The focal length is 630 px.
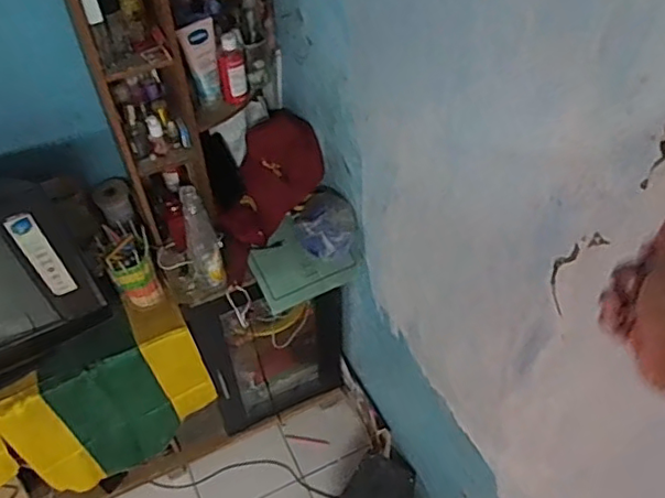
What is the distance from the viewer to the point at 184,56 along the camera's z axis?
3.951ft

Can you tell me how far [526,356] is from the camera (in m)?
0.923

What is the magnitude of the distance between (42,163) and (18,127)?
9.1 cm

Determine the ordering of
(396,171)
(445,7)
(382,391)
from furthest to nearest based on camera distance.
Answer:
(382,391) > (396,171) > (445,7)

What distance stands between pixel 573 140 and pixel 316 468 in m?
1.446

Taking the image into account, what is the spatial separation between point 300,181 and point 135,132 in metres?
0.379

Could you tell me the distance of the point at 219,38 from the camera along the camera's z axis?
1221 millimetres

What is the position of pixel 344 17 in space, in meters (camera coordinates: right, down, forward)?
(0.019, -0.390, 1.069)

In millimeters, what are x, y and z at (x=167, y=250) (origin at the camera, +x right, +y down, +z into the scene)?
(-369, 4, 1423)

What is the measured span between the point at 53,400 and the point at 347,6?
98.2 centimetres

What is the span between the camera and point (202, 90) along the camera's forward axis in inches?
50.11

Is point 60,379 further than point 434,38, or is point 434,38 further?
point 60,379

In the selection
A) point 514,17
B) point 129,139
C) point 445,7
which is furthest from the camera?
point 129,139

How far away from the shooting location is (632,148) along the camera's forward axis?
1.976ft

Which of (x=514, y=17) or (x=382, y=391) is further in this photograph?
(x=382, y=391)

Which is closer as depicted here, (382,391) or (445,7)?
(445,7)

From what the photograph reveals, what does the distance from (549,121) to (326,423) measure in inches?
56.15

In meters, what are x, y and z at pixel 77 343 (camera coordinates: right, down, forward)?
(-0.552, 0.204, 1.374)

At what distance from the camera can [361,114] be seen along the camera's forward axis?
3.787 feet

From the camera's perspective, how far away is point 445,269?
3.502 ft

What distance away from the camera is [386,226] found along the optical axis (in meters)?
1.224

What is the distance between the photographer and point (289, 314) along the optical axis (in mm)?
1655

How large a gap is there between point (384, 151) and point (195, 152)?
424 mm
